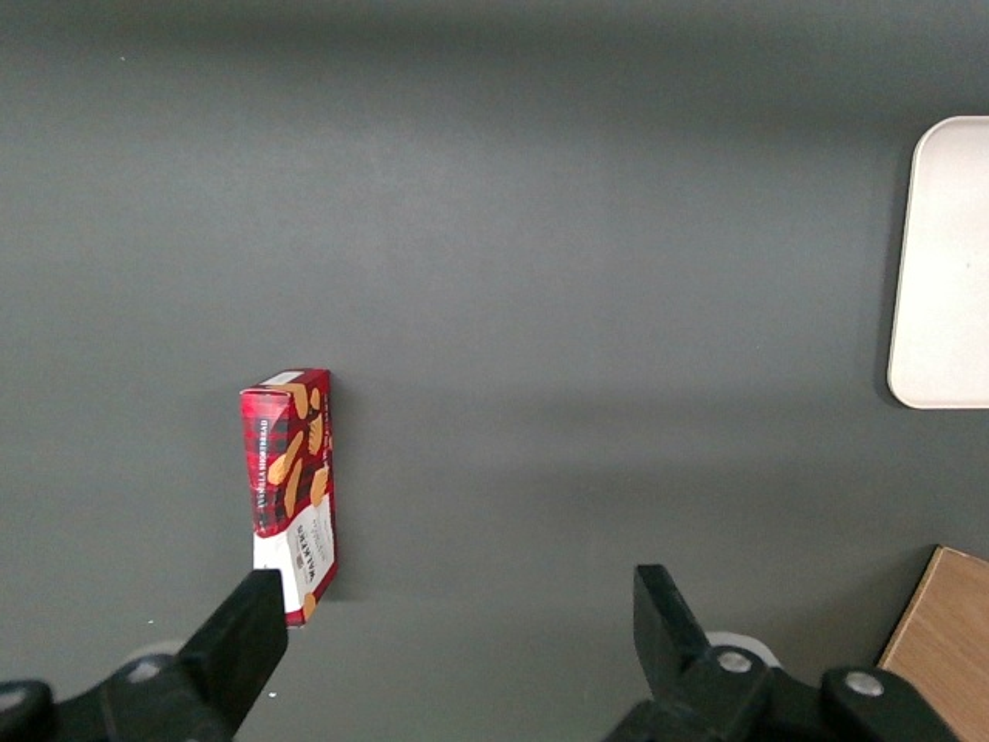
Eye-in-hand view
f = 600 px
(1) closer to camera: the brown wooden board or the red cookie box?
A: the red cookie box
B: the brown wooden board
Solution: A
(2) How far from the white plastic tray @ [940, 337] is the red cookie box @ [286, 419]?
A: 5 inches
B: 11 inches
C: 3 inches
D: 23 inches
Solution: D
